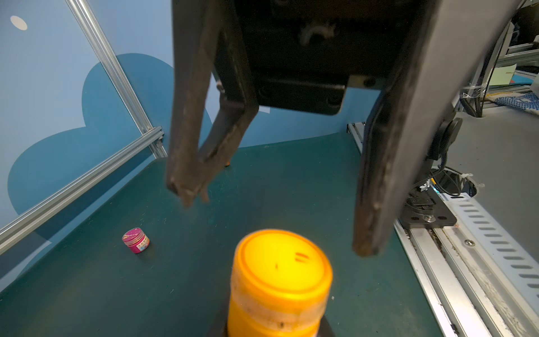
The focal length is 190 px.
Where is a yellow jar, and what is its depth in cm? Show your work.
Location: (281, 279)
Opposite edges: (230, 281), (329, 289)
Size in pixels = √((329 − 230)² + (289 − 281)²) = 99 px
Physical size ≈ 3.2 cm
Depth = focal length × physical size ÷ size in pixels = 190 × 3.2 ÷ 99 = 6.1 cm
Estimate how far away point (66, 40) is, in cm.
47.4
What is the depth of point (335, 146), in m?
0.52
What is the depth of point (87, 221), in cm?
46.6
